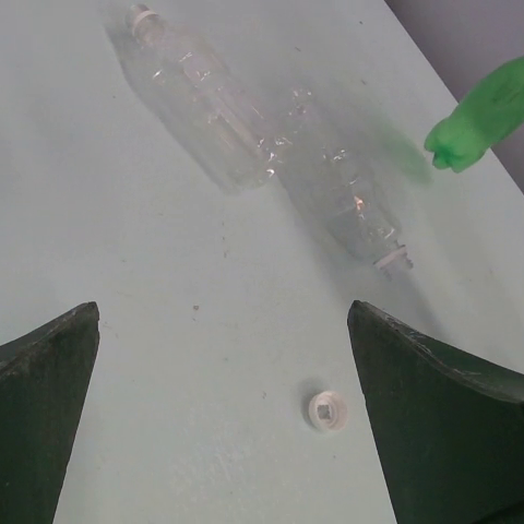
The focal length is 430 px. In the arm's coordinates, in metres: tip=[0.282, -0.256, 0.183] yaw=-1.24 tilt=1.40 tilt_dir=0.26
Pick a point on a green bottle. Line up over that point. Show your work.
Green bottle: at (504, 98)
Spot straight below the gripper: (137, 405)
Gap right in the image: about 0.295 m
Gap up in the image: about 0.274 m
Image right, in the arm's axes = (cos(yaw), sin(yaw)) = (cos(-1.24), sin(-1.24)) = (0.325, -0.946)
Image up, in the arm's axes = (-sin(yaw), cos(yaw)) = (0.946, 0.325)
Move = gap right * image right + gap up * image up = 0.295 * (0.325, -0.946) + 0.274 * (0.946, 0.325) = (0.355, -0.190) m
Target = tip + move = (0.282, -0.256) + (0.355, -0.190) = (0.637, -0.446) m
Length of the move = sqrt(0.355^2 + (-0.190)^2) = 0.403 m
Lined up before moving (within 0.02 m)? 0.403 >= 0.02, so no
